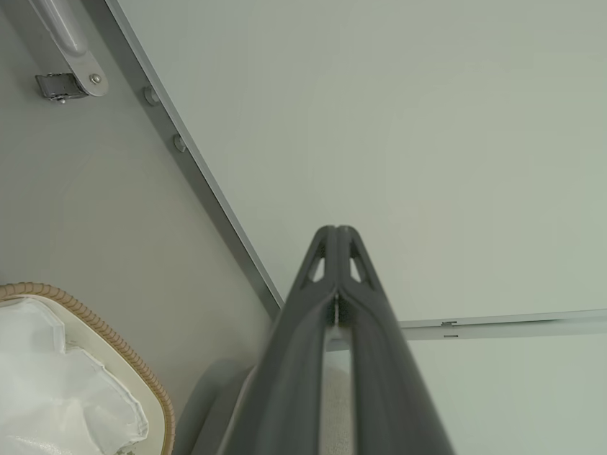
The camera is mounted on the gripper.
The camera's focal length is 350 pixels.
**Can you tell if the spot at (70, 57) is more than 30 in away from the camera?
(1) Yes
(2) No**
2

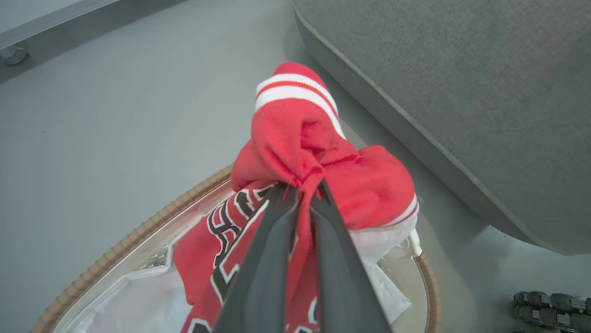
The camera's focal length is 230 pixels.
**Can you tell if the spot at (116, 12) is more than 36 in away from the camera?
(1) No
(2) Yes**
1

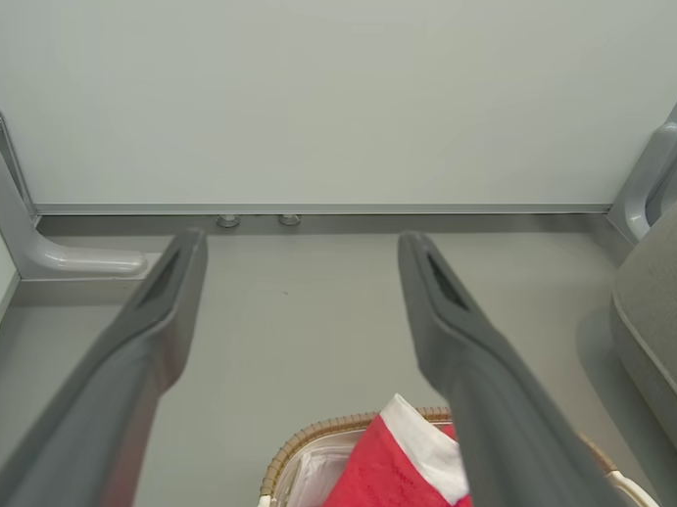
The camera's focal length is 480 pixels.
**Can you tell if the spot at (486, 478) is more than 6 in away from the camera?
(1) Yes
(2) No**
2

